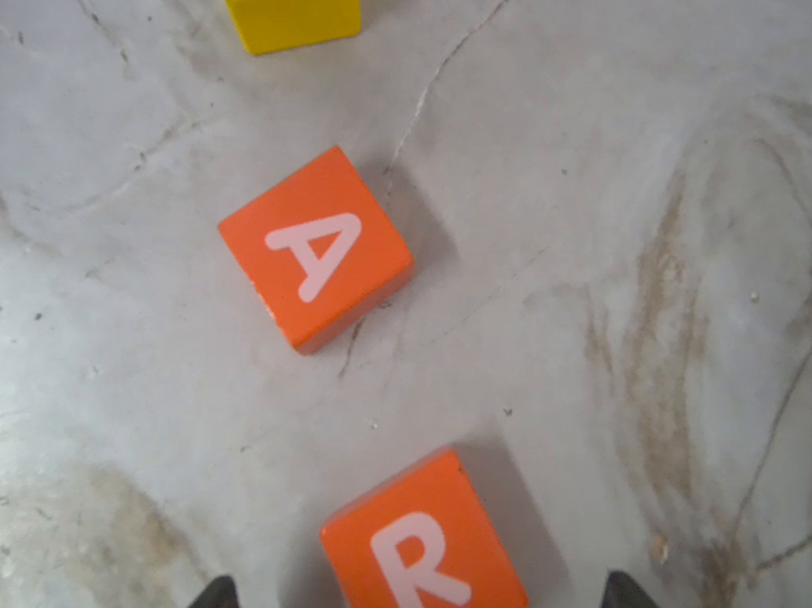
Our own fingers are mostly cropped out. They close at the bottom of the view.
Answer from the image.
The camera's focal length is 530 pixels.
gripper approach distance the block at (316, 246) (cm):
3.6
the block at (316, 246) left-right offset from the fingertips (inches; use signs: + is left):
0.9
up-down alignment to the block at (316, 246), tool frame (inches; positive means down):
-2.0
